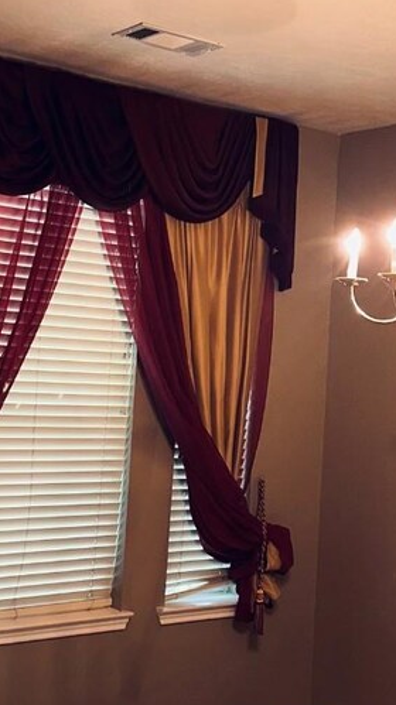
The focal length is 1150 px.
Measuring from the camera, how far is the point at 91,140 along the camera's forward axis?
445 centimetres

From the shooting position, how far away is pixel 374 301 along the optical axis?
5.16 metres

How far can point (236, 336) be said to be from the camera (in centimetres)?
501

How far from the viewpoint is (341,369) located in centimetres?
533

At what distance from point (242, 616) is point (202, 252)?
5.26 ft

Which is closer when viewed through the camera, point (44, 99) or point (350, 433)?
point (44, 99)

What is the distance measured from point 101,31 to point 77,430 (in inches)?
63.1

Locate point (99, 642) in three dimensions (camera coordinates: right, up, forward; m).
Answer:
(-0.40, -1.17, 4.72)

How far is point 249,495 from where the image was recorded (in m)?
5.17

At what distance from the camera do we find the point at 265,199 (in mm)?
5024

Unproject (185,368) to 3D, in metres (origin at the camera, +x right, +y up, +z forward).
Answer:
(-0.05, -0.06, 4.83)

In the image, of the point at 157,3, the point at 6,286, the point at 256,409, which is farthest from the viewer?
the point at 256,409

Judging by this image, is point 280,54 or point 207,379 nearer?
point 280,54

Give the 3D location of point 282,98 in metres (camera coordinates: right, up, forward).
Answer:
(0.35, 1.05, 4.70)

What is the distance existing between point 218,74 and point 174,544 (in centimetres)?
199

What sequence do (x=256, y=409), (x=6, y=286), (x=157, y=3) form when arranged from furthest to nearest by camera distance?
1. (x=256, y=409)
2. (x=6, y=286)
3. (x=157, y=3)

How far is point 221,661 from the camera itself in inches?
201

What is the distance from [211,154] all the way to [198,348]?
0.82m

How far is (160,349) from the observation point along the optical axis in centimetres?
477

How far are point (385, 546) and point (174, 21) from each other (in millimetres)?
2501

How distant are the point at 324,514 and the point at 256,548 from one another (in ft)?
1.49

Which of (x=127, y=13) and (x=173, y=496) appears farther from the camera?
(x=173, y=496)

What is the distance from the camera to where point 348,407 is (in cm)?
528
